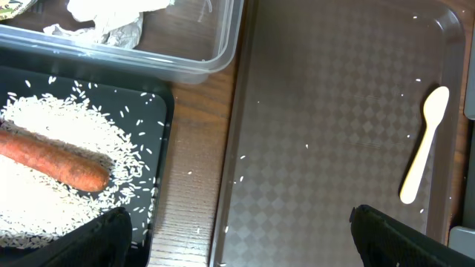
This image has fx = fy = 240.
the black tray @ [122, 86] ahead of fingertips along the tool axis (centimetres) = 17.1
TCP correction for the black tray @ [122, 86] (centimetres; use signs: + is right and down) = (-11.9, -0.8)
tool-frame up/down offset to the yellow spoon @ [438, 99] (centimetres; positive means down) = 2.6
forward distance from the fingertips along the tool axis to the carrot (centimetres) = 10.5
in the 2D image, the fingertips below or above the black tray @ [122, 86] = below
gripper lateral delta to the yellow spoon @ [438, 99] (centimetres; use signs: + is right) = 26.4
